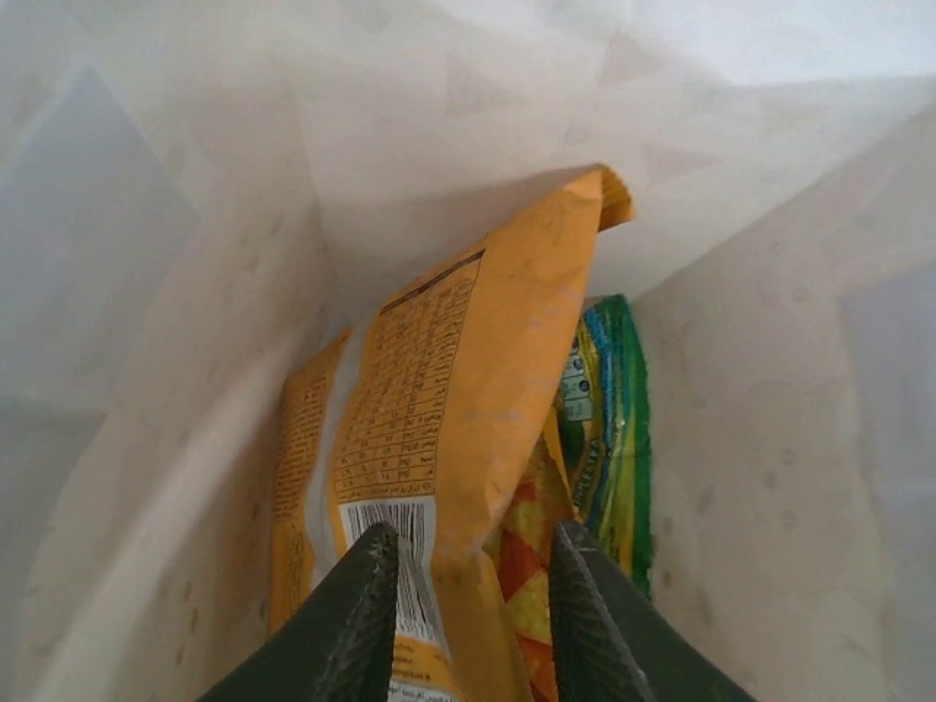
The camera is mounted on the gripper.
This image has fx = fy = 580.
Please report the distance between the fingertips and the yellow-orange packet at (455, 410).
Around 26 millimeters.

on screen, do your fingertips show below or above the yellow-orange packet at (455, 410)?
Below.

